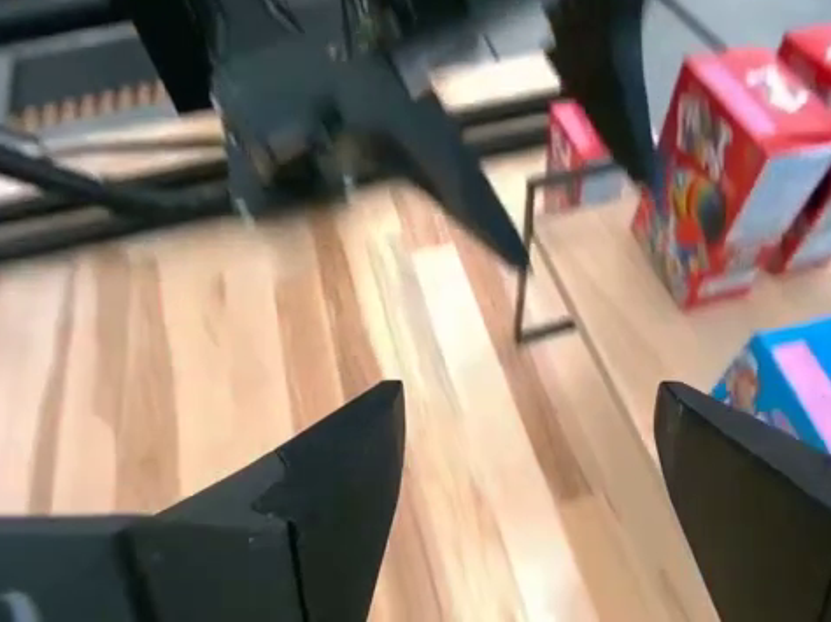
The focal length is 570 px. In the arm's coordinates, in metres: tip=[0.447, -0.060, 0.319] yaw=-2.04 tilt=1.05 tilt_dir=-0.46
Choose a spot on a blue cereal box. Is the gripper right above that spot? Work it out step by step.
Blue cereal box: at (821, 377)
Spot straight below the gripper: below the picture
Gap right in the picture ≈ 0.094 m
Gap up in the picture ≈ 0.042 m
Picture right, in the arm's axes = (cos(yaw), sin(yaw)) = (cos(-2.04), sin(-2.04)) = (-0.452, -0.892)
Picture up, in the arm's axes = (-sin(yaw), cos(yaw)) = (0.892, -0.452)
Move = gap right × picture right + gap up × picture up = 0.094 × (-0.452, -0.892) + 0.042 × (0.892, -0.452) = (-0.005, -0.103) m
Target = tip + move = (0.447, -0.060) + (-0.005, -0.103) = (0.442, -0.163) m
Distance to move = √((-0.005)² + (-0.103)²) = 0.103 m
Lined up (within 0.02 m)? 0.103 ≥ 0.02, so no
